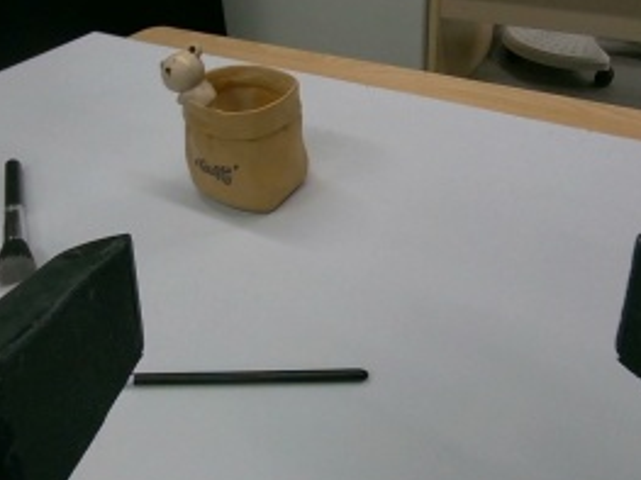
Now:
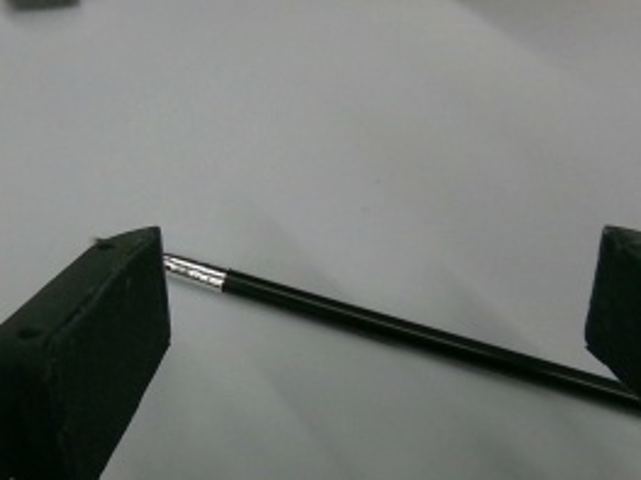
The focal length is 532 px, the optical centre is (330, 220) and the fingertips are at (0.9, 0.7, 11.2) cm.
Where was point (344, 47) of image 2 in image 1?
[186, 262]
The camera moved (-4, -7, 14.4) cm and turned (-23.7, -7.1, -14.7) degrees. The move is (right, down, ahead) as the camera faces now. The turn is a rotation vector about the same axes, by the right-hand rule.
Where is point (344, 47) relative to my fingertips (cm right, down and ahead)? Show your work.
Same point in image 1: (186, 262)
Lens distortion: small
Corrected for the turn = (186, 262) rotated by (23.7, 7.1, 14.7) degrees = (271, 7)
Parallax in x = 271 − 344 = -73 px
Pixels from centre = 271 − 330 = -59 px
Depth = (focal length × move right − pixels from centre × move ahead) ÷ parallax = (532 × (-4) − (-59) × 14.4) ÷ (-73) = (-2128 − (-849.6)) ÷ (-73) = -1278.4 ÷ (-73) = 17.5 cm
Right of the camera = (x − centre x) × depth ÷ focal length = (344 − 330) × 17.5 ÷ 532 = 0.5 cm
Down from the camera = (y − centre y) × depth ÷ focal length = (47 − 220) × 17.5 ÷ 532 = -5.7 cm
Offset = (right, down, depth) − fingertips = (0.5, -5.7, 17.5) − (0.9, 0.7, 11.2) = (-0.4, -6.4, 6.3) cm
Is that point where the fingertips would close? no
